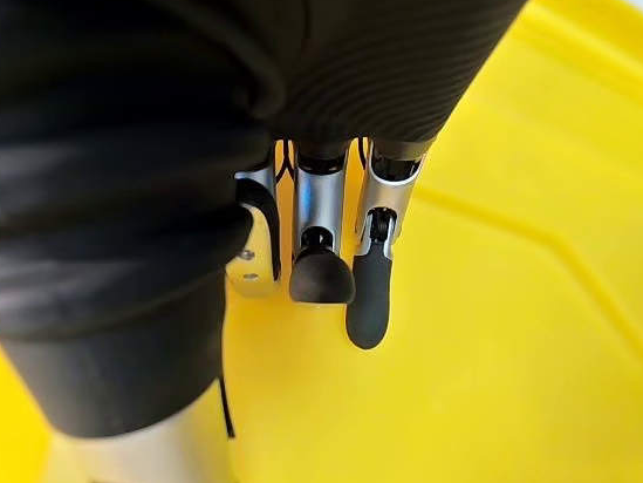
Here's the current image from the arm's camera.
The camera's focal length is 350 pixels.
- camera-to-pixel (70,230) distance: 42mm
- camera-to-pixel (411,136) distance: 92mm
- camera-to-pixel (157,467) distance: 56mm
